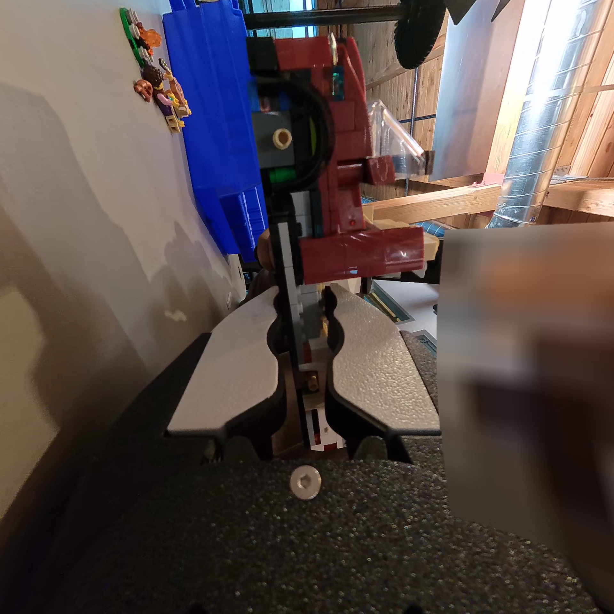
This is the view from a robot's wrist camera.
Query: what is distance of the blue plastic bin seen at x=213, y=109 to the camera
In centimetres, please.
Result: 31.7
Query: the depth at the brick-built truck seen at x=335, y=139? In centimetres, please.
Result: 8.3
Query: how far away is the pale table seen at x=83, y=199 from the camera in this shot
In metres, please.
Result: 0.095
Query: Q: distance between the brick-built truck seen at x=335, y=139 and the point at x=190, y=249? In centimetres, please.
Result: 18.4
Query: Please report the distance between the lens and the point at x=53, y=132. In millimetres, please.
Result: 87
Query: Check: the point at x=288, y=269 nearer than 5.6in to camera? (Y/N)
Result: Y
